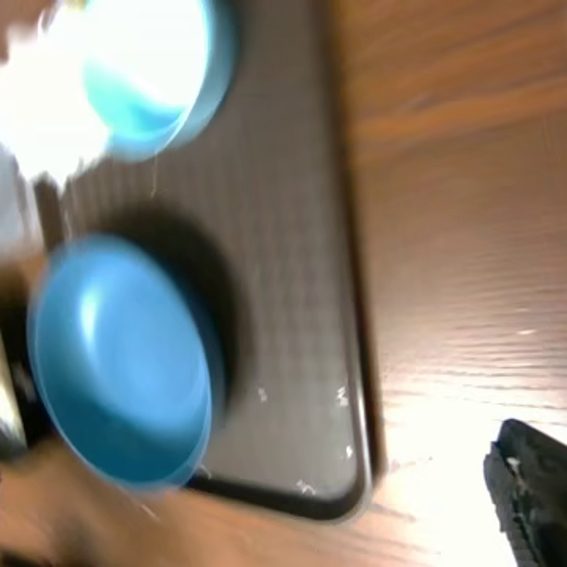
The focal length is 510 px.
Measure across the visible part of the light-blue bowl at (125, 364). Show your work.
Real span: about 21.0 cm
Opposite edges: (73, 242), (176, 486)
Span in the image = sqrt((176 - 73)^2 + (486 - 242)^2) = 265 px
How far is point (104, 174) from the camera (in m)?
0.439
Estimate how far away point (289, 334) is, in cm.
36.4
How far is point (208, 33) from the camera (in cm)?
31.9
